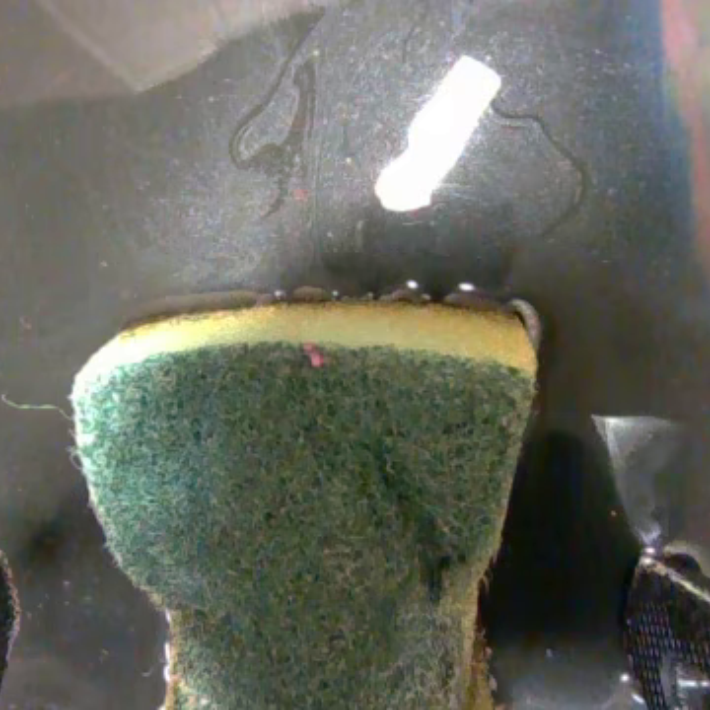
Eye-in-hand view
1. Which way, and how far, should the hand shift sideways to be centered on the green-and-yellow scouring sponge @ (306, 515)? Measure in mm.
Close to 1 mm to the left.
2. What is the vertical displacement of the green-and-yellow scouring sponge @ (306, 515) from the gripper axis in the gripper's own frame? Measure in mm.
Just 22 mm up.
